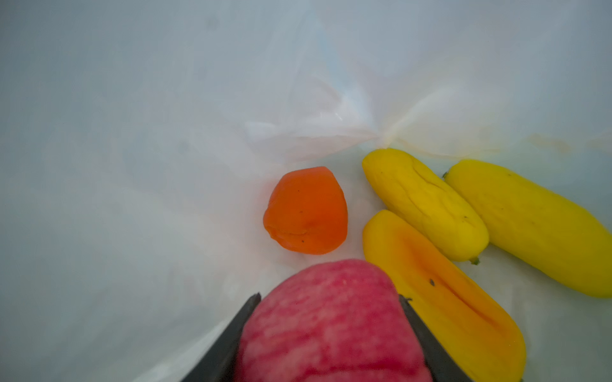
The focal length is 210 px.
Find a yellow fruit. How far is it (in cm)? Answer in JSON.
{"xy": [540, 227], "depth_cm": 15.7}
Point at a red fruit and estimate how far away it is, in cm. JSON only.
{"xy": [294, 344], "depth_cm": 6.3}
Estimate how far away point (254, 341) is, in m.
0.07
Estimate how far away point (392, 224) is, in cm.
17.6
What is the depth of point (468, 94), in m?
0.27
